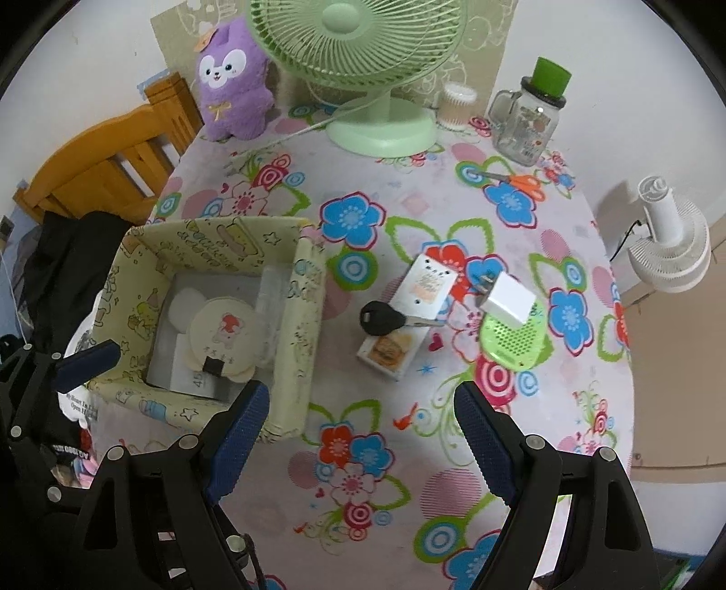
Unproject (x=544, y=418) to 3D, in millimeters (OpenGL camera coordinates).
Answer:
(191, -112, -230)

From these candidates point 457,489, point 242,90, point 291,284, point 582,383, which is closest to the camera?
point 291,284

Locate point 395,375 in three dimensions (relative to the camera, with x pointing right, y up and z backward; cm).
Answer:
(2.9, -5.5, -23.2)

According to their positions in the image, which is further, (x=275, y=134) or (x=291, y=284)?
(x=275, y=134)

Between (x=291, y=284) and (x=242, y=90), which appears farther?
(x=242, y=90)

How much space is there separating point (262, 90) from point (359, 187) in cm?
24.5

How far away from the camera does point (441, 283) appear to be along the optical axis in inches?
10.29

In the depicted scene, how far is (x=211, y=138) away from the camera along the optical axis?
375 mm

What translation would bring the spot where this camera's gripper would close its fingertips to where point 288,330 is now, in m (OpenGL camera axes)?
(-0.045, 0.024, -0.039)

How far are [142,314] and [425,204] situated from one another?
1.141 feet

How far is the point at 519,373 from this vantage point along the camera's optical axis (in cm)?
24.8

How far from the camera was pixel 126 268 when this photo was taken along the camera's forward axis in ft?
0.654

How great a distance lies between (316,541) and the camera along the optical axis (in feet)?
0.641

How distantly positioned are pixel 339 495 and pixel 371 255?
0.792 ft

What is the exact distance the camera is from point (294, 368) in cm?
16.8

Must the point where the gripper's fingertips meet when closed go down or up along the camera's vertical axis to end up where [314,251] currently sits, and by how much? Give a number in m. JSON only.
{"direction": "up", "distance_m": 0.080}

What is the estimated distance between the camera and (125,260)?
19.7 cm

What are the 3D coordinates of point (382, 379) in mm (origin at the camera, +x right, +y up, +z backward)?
(20, -62, -250)

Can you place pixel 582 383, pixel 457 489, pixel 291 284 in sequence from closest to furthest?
pixel 291 284 → pixel 457 489 → pixel 582 383

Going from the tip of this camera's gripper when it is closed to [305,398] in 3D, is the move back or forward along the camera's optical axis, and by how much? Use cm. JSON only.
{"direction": "forward", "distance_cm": 8.1}

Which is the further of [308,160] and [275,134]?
[275,134]

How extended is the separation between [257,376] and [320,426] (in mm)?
73

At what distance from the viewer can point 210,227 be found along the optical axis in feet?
0.649

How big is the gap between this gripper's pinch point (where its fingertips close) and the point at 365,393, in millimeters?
123

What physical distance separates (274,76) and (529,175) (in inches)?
18.49

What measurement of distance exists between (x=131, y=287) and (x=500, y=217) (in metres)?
0.433

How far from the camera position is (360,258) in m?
0.293
